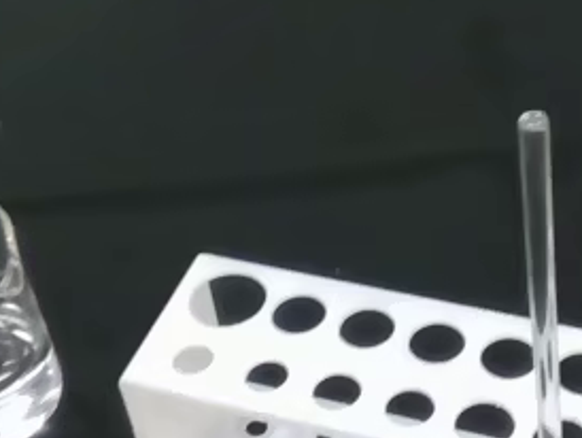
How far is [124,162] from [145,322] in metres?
0.124

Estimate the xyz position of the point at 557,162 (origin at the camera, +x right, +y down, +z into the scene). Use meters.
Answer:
(0.144, -0.030, 0.691)

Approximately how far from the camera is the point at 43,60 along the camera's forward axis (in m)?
0.813

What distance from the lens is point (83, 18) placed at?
2.769 ft

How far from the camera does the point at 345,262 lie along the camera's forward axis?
0.655 metres

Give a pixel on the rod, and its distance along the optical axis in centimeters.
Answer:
[542,322], 38.8 centimeters

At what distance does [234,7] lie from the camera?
32.93 inches

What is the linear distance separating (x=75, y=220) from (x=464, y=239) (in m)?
0.207

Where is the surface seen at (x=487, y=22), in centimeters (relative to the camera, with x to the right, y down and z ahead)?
(12.1, -12.2, 79.4)

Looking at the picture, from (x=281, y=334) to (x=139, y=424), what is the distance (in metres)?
0.066

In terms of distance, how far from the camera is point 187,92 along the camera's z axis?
0.774 m

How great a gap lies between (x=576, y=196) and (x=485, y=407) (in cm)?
21.9

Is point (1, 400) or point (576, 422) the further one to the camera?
point (1, 400)

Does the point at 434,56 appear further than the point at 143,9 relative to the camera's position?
No

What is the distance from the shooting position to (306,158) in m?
0.718

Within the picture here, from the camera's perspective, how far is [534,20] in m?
0.790

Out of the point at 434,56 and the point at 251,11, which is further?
the point at 251,11

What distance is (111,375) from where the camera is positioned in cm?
62.0
